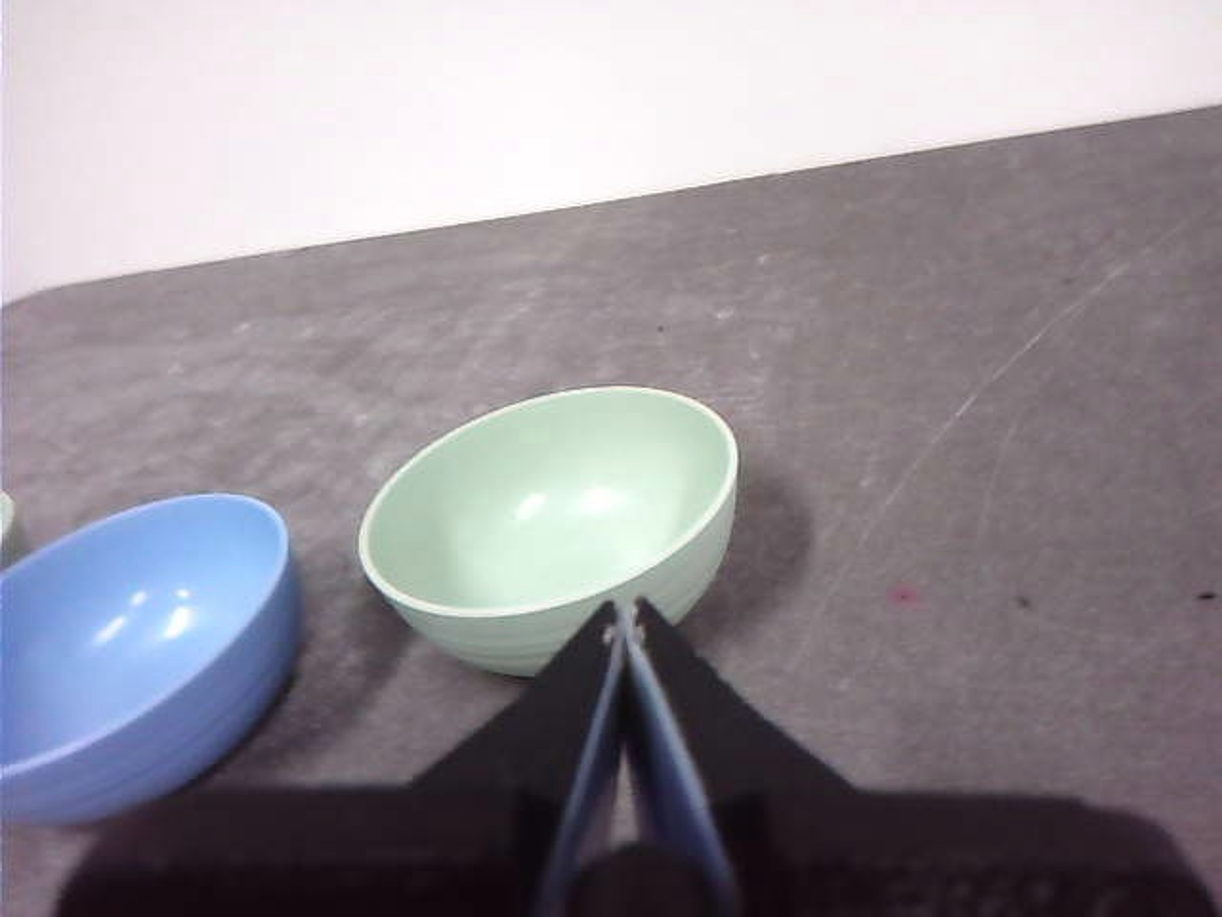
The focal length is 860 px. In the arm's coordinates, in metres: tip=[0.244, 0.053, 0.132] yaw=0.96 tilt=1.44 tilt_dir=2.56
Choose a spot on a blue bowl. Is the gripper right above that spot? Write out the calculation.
Blue bowl: at (134, 640)
Where the gripper would land: below the image
Error right in the image ≈ -0.223 m
Error up in the image ≈ 0.167 m
Image right, in the arm's axes = (cos(yaw), sin(yaw)) = (cos(0.96), sin(0.96)) = (0.574, 0.819)
Image up, in the arm's axes = (-sin(yaw), cos(yaw)) = (-0.819, 0.574)
Move = error right * image right + error up * image up = -0.223 * (0.574, 0.819) + 0.167 * (-0.819, 0.574) = (-0.265, -0.087) m
Goal = tip + move = (0.244, 0.053) + (-0.265, -0.087) = (-0.021, -0.034) m
Distance to move = sqrt((-0.265)^2 + (-0.087)^2) = 0.279 m
Lined up (within 0.02 m)? 0.279 >= 0.02, so no
